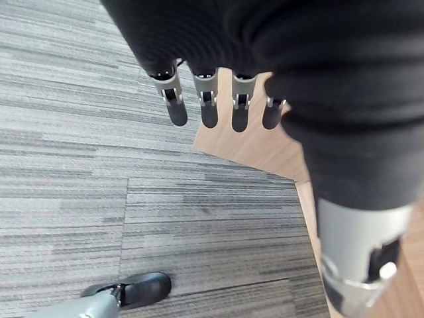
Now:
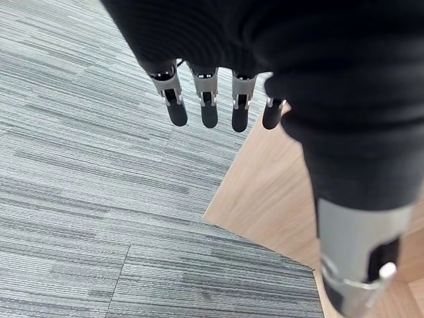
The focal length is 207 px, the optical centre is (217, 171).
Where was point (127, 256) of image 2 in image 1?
[128, 187]
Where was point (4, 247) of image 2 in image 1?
[6, 193]
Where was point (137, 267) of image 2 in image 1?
[140, 195]
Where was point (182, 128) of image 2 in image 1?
hidden
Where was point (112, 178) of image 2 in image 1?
[90, 116]
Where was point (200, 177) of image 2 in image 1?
hidden
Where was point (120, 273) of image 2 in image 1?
[126, 202]
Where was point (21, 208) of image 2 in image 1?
[7, 155]
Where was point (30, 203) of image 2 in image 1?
[14, 149]
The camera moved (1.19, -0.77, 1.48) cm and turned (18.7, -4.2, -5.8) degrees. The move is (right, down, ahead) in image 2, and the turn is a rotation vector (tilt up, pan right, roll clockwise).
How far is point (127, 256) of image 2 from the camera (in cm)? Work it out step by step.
In image 1: (128, 187)
Lens distortion: small
Corrected for the turn = (128, 187) rotated by (-18.7, 4.2, 5.8) degrees = (135, 249)
Disparity in x = 135 - 127 = 8 px, too small to triangulate
Estimated depth: about 45.7 cm
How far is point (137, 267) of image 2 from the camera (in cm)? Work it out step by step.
In image 1: (140, 195)
Lens distortion: small
Corrected for the turn = (140, 195) rotated by (-18.7, 4.2, 5.8) degrees = (145, 259)
Disparity in x = 145 - 137 = 8 px, too small to triangulate
Estimated depth: about 45.1 cm
